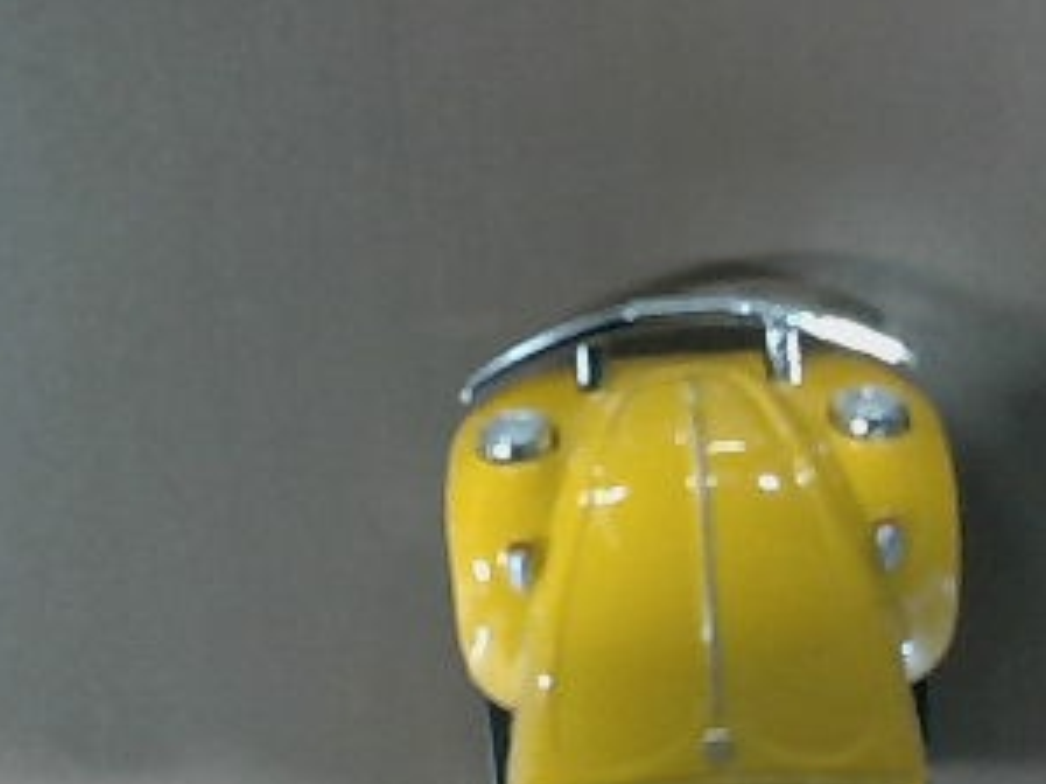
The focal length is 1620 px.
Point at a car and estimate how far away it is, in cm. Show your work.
Position in the image: (708, 680)
Edge pixels: (498, 747), (925, 747)
Span in the image = 925 - 498 = 427 px
Real span ≈ 3.6 cm
Distance = focal length * real span / span in the image = 1620 * 3.6 / 427 = 13.7 cm
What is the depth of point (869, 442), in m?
0.145
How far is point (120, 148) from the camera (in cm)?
16.3
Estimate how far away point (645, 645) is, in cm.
13.6
